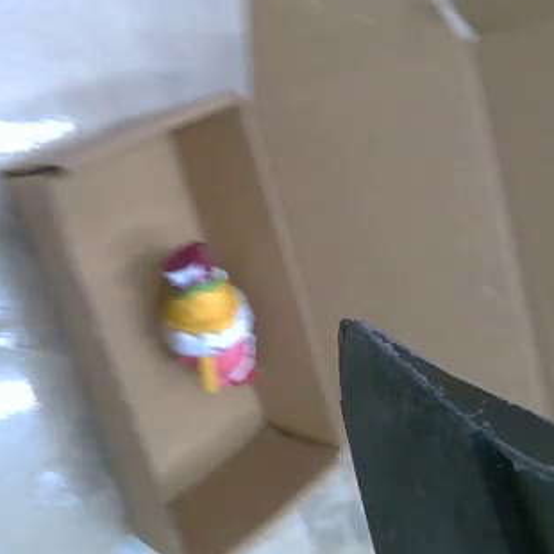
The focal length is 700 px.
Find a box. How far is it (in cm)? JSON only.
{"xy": [209, 465], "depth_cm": 34.9}
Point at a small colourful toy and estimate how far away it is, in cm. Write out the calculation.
Position in the image: (209, 322)
Edge pixels: (167, 339), (245, 300)
Span in pixels = sqrt((245 - 167)^2 + (339 - 300)^2) = 87 px
True span: about 3.9 cm
Distance = focal length * true span / span in pixels = 700 * 3.9 / 87 = 31.4 cm
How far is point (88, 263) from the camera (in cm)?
30.9
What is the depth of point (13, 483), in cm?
28.9
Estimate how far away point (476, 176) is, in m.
0.256
